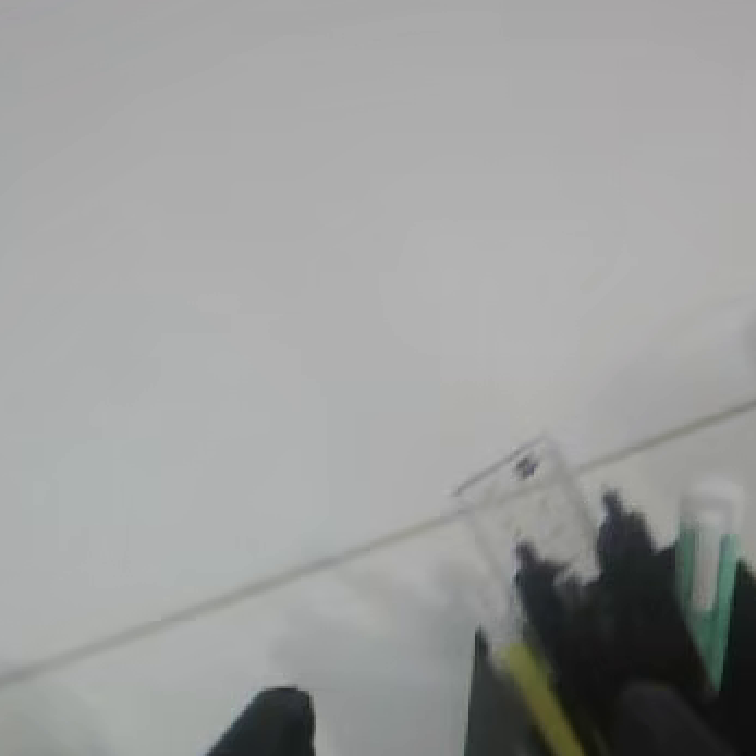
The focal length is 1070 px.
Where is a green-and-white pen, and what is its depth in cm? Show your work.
Location: (704, 565)
Edges: (676, 584), (735, 586)
Size in pixels = sqrt((735 - 676)^2 + (586 - 584)^2) = 59 px
Real size ≈ 1.5 cm
Distance = focal length * real size / size in pixels = 1070 * 1.5 / 59 = 27.2 cm
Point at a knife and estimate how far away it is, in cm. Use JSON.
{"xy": [545, 724], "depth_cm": 25.2}
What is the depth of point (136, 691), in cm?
35.8
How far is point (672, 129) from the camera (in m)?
0.563
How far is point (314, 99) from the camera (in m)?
0.575
